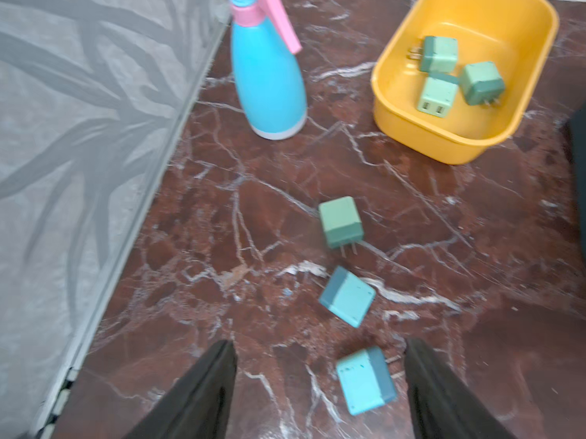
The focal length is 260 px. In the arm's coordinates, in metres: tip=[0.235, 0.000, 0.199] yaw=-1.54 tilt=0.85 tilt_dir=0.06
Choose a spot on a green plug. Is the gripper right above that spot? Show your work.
Green plug: pixel (440, 86)
Where the gripper would land: (325, 328)
Gap right in the picture ≈ 0.152 m
Gap up in the picture ≈ 0.267 m
Picture right, in the arm's axes = (cos(yaw), sin(yaw)) = (cos(-1.54), sin(-1.54)) = (0.031, -1.000)
Picture up, in the arm's axes = (-sin(yaw), cos(yaw)) = (1.000, 0.031)
Move = gap right * picture right + gap up * picture up = 0.152 * (0.031, -1.000) + 0.267 * (1.000, 0.031) = (0.272, -0.144) m
New position = tip + move = (0.235, 0.000) + (0.272, -0.144) = (0.507, -0.144) m
Length of the move = sqrt(0.272^2 + (-0.144)^2) = 0.308 m
Lined up (within 0.02 m)? 0.308 >= 0.02, so no
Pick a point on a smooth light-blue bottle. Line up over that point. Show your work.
Smooth light-blue bottle: pixel (269, 83)
Where the gripper would land: (325, 328)
Gap right in the picture ≈ -0.056 m
Gap up in the picture ≈ 0.230 m
Picture right, in the arm's axes = (cos(yaw), sin(yaw)) = (cos(-1.54), sin(-1.54)) = (0.031, -1.000)
Picture up, in the arm's axes = (-sin(yaw), cos(yaw)) = (1.000, 0.031)
Move = gap right * picture right + gap up * picture up = -0.056 * (0.031, -1.000) + 0.230 * (1.000, 0.031) = (0.228, 0.063) m
New position = tip + move = (0.235, 0.000) + (0.228, 0.063) = (0.463, 0.063) m
Length of the move = sqrt(0.228^2 + 0.063^2) = 0.237 m
Lined up already (within 0.02 m)? 0.237 >= 0.02, so no
